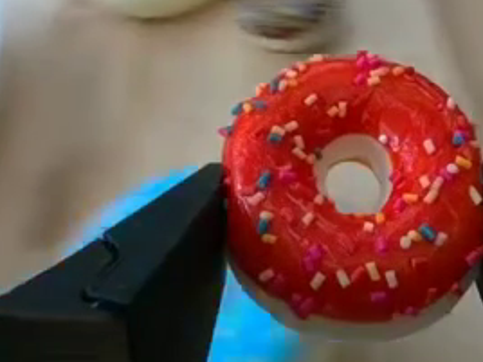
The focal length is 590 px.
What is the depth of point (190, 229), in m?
0.08
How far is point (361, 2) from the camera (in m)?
0.28
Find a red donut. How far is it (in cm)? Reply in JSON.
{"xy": [357, 276], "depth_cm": 8.2}
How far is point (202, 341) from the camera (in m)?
0.09
